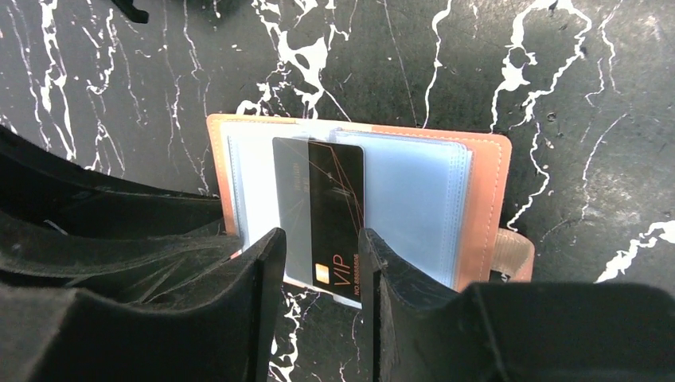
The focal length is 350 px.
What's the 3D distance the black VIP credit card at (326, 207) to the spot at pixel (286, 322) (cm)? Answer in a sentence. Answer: The straight-line distance between the black VIP credit card at (326, 207) and the spot at pixel (286, 322) is 11 cm.
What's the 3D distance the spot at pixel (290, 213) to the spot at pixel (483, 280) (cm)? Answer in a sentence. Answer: The straight-line distance between the spot at pixel (290, 213) and the spot at pixel (483, 280) is 10 cm.
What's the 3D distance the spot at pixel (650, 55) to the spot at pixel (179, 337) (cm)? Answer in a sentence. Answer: The straight-line distance between the spot at pixel (650, 55) and the spot at pixel (179, 337) is 15 cm.
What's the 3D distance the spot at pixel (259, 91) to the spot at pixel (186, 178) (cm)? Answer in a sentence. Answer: The straight-line distance between the spot at pixel (259, 91) and the spot at pixel (186, 178) is 9 cm.
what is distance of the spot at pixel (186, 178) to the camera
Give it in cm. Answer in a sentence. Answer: The spot at pixel (186, 178) is at a depth of 24 cm.
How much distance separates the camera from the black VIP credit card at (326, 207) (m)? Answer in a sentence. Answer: Measured from the camera, the black VIP credit card at (326, 207) is 0.18 m away.
